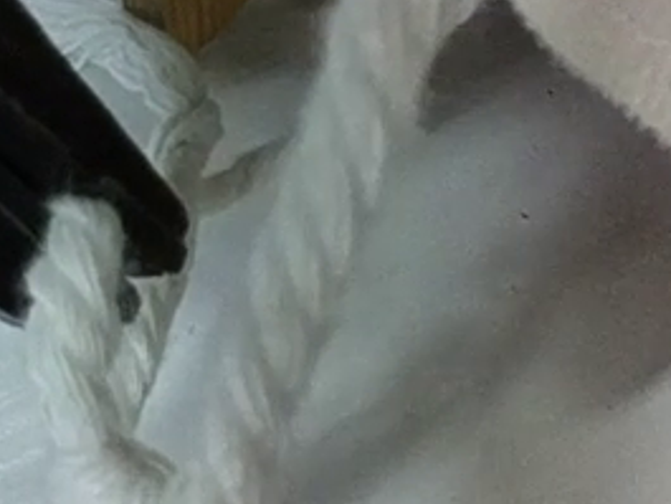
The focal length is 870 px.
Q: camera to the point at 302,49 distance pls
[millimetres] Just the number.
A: 140
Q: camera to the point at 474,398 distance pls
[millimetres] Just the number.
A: 122
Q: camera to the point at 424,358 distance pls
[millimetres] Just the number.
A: 124
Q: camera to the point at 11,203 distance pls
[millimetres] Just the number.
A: 58
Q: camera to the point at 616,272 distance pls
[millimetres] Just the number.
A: 132
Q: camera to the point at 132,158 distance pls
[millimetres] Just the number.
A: 64
